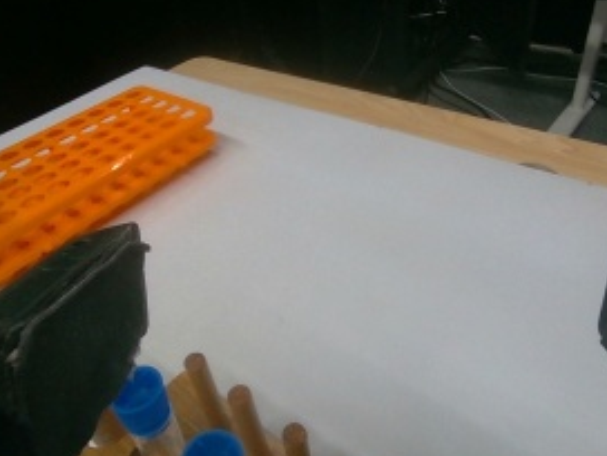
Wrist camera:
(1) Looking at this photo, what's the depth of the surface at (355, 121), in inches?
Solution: 20.0in
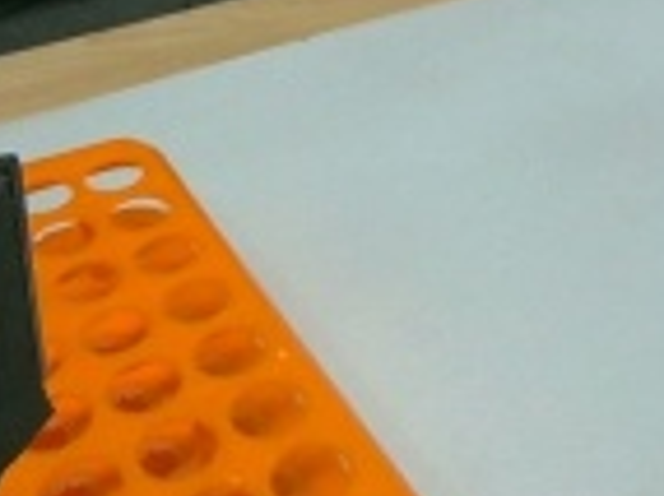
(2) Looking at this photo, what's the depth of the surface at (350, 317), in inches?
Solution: 13.4in
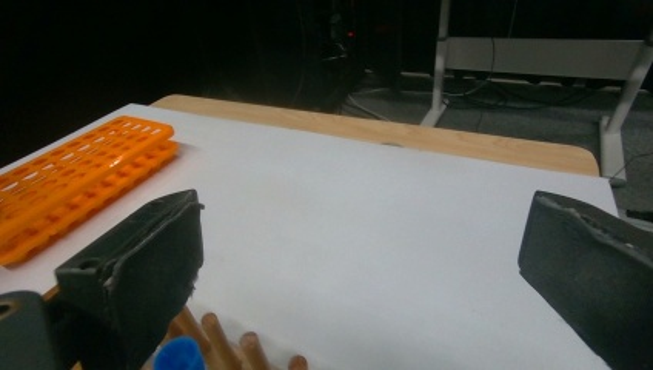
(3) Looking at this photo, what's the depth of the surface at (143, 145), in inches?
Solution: 17.2in
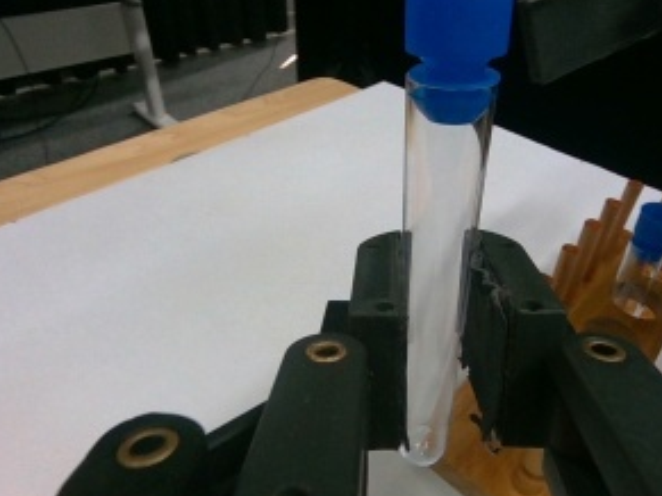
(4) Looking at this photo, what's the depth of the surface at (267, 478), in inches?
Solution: 2.0in
